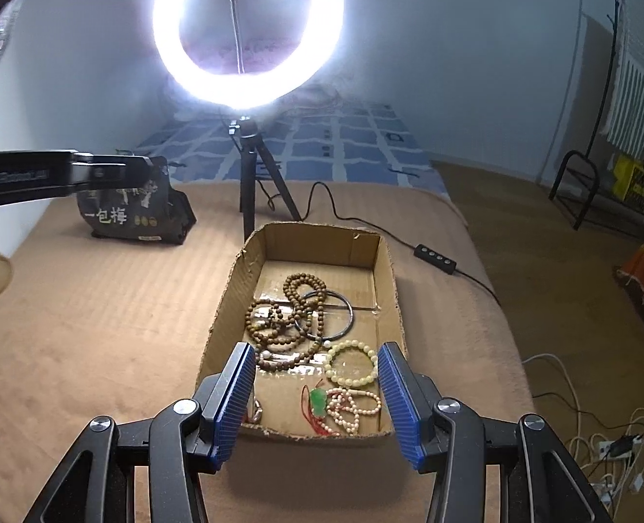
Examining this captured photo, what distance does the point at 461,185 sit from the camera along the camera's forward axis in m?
1.435

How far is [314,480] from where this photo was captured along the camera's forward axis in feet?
0.711

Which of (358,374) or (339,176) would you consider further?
(339,176)

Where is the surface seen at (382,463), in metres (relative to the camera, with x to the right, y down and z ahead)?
(0.057, 0.187, 0.230)

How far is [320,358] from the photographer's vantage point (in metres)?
0.310

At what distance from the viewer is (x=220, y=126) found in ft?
3.175

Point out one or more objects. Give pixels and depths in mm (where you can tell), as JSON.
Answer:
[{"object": "thin dark metal bangle", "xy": [347, 313]}, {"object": "tan bed cover", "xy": [104, 337], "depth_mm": 308}, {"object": "shallow brown cardboard tray", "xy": [389, 284], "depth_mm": 334}]

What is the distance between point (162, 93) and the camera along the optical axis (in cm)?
95.2

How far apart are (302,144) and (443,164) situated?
113.1 centimetres

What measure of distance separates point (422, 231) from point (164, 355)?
445 mm

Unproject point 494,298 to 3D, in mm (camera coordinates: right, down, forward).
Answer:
(262, 54, 399)

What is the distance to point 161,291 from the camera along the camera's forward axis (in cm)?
37.5

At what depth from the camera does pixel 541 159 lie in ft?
4.990

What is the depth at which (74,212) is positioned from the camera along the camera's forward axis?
52.4 centimetres

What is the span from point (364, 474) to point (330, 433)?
0.172 ft

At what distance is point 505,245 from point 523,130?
38.31 inches

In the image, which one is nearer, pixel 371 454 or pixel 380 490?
pixel 380 490

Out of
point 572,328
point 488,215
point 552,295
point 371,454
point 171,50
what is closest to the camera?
point 371,454
